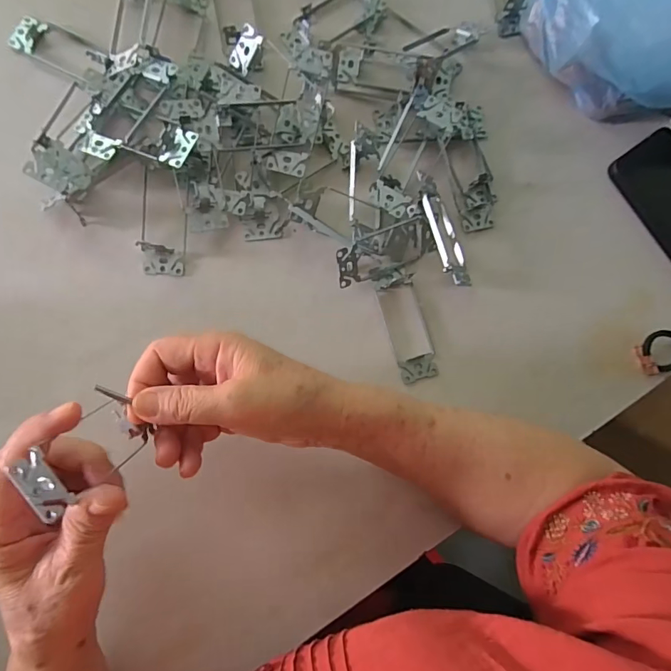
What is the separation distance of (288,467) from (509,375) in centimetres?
21.5

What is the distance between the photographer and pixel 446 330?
0.40 metres

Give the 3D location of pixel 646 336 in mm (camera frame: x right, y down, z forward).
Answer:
(285, 5, 415)

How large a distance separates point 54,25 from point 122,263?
0.696 feet

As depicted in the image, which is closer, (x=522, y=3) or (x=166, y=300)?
(x=166, y=300)

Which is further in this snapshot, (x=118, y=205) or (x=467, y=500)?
(x=118, y=205)

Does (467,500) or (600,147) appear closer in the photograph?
(467,500)

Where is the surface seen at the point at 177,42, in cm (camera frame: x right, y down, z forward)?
(-14.0, -25.2, 41.6)

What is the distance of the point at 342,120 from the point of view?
430 millimetres

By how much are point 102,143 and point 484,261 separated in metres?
0.33

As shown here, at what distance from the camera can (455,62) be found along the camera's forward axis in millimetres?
452

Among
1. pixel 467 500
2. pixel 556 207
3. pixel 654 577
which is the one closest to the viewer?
pixel 654 577

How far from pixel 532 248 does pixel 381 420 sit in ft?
0.82

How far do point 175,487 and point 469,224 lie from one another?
13.58 inches

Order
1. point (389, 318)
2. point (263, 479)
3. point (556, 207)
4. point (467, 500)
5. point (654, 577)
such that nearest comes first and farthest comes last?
point (654, 577) → point (467, 500) → point (263, 479) → point (389, 318) → point (556, 207)

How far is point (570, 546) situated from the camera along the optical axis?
27.2cm

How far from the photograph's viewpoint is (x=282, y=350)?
0.39 meters

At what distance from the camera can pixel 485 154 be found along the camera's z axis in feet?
1.45

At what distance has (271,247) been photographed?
15.52 inches

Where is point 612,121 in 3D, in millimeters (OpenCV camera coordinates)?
(264, -199, 461)

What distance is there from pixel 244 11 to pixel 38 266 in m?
0.29

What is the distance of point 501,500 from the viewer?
30.3 centimetres

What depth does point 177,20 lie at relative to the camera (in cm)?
42.1
